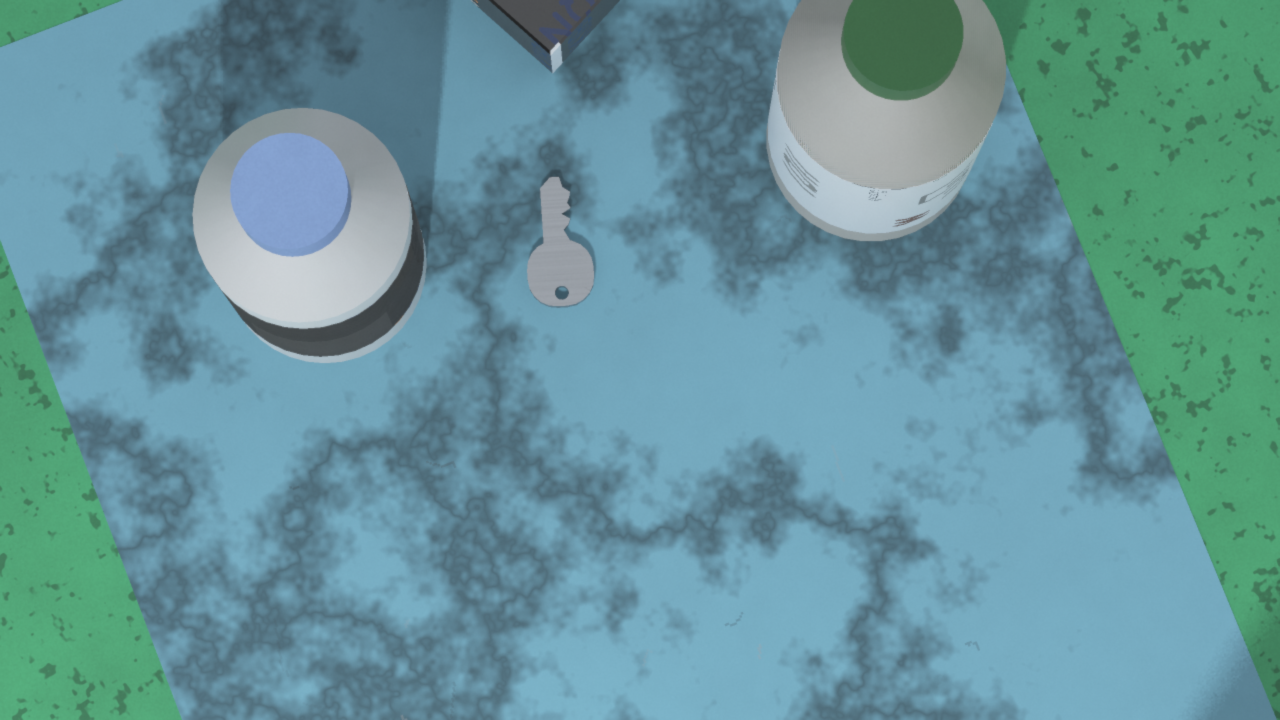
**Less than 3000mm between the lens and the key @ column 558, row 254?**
Yes

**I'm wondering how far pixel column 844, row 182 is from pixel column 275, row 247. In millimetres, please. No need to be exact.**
153

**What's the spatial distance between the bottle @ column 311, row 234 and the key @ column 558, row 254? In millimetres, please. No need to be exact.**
135

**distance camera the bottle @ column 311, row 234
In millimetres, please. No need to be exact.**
1034

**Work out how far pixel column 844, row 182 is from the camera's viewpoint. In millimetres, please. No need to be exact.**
1074

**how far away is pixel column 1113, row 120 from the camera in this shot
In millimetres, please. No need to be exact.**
1163

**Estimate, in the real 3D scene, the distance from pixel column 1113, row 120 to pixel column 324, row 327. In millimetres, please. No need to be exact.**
241

